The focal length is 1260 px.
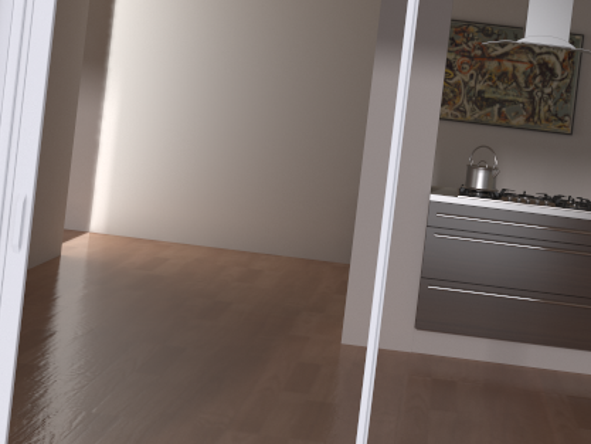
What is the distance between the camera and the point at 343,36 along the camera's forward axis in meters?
9.92

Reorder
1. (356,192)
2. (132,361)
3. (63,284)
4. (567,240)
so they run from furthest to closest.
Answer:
(356,192) → (63,284) → (567,240) → (132,361)

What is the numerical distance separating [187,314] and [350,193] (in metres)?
2.81

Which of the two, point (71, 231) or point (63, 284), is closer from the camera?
point (63, 284)

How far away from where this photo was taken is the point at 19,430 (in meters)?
5.08

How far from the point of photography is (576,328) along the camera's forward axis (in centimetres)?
694

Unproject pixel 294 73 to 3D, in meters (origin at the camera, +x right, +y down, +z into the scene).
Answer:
(-0.01, -1.18, 9.99)

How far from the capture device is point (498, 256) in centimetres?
695

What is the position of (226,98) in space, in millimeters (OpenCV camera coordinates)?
(-554, -987, 10085)

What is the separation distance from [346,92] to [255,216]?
1.23 meters

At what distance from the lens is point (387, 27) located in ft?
22.8

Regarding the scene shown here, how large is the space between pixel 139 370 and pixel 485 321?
6.51 feet

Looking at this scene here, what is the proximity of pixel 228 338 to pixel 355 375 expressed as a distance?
0.87 m

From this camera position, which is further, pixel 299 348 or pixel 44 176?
pixel 44 176

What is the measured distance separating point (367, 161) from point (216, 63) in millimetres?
3314

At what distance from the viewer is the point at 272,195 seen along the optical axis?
1012 centimetres

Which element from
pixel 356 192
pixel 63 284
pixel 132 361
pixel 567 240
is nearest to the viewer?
pixel 132 361

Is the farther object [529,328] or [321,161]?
[321,161]

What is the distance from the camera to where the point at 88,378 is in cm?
594

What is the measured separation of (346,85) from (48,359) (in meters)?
4.42

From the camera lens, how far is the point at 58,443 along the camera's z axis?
4.97 metres

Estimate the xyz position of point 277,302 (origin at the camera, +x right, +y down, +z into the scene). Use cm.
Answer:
(-11, 51, 819)

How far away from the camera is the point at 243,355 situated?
667 centimetres
